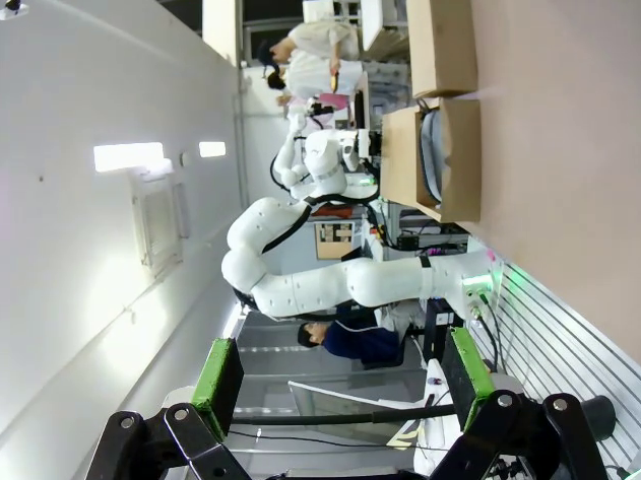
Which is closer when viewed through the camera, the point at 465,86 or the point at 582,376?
the point at 582,376

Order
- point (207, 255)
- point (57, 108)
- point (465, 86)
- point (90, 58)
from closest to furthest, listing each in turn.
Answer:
1. point (465, 86)
2. point (57, 108)
3. point (90, 58)
4. point (207, 255)

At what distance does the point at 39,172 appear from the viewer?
1554 mm

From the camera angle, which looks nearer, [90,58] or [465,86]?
[465,86]

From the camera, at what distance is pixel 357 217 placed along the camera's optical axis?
329.6 centimetres

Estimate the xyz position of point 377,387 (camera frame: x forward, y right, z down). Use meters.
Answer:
(3.794, 0.620, 1.600)

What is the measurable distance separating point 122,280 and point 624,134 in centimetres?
277.9

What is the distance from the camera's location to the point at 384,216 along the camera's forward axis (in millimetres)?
2501

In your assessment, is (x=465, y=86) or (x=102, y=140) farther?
(x=102, y=140)

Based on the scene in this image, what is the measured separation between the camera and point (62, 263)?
1.755 meters

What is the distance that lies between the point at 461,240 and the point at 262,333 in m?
3.223

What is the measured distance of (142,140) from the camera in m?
2.760

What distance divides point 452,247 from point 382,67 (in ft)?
8.717

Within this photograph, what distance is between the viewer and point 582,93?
0.336 m

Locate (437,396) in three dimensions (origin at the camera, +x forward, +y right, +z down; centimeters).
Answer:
(105.1, 36.6, 48.7)

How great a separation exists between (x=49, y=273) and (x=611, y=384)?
2.284 metres

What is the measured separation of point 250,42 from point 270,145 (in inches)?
74.00

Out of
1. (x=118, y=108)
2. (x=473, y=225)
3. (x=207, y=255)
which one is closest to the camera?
(x=473, y=225)

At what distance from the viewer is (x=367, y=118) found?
2.270 m

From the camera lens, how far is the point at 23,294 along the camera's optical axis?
141.7 cm

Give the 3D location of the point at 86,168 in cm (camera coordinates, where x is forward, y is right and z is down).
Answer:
(200.5, -148.1, -45.9)

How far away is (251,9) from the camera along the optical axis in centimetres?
528.0

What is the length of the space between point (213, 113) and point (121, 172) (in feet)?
8.210
